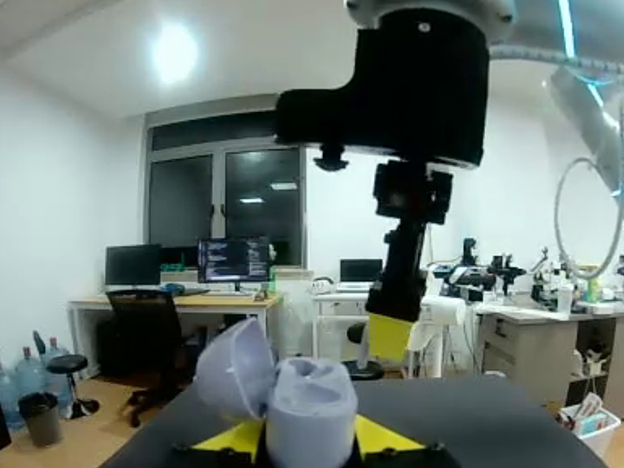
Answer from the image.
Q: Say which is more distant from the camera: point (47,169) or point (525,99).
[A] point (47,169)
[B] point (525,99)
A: B
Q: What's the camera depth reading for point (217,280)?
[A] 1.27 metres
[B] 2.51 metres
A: B
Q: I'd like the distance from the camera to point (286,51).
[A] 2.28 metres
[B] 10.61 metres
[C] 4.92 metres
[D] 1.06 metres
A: A
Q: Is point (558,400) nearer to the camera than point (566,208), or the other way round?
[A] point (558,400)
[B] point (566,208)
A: A
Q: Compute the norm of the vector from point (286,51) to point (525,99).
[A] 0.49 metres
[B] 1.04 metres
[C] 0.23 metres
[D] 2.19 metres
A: D
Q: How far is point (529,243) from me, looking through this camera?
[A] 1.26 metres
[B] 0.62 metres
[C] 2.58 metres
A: C
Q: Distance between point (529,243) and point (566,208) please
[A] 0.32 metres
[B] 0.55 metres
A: B
